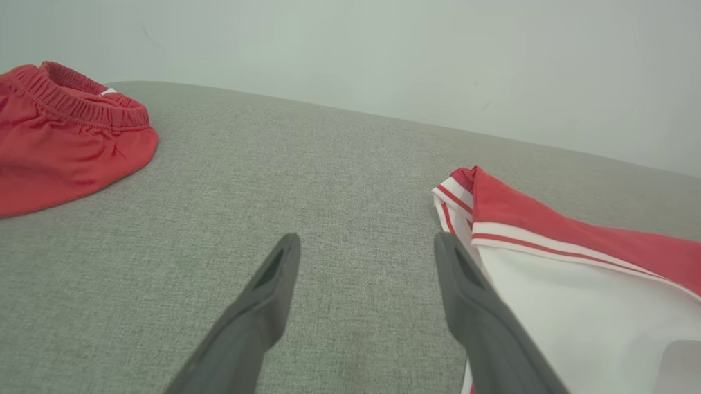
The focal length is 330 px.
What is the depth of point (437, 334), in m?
0.19
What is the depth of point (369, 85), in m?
0.57
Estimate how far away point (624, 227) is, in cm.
29.8
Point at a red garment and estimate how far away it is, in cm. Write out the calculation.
Location: (32, 139)
Opposite edges: (11, 70), (46, 207)
Size in the image = √((46 − 11)² + (207 − 70)²) = 141 px
Real size ≈ 9.0 cm
Distance = focal length × real size / size in the image = 330 × 9.0 / 141 = 21.1 cm
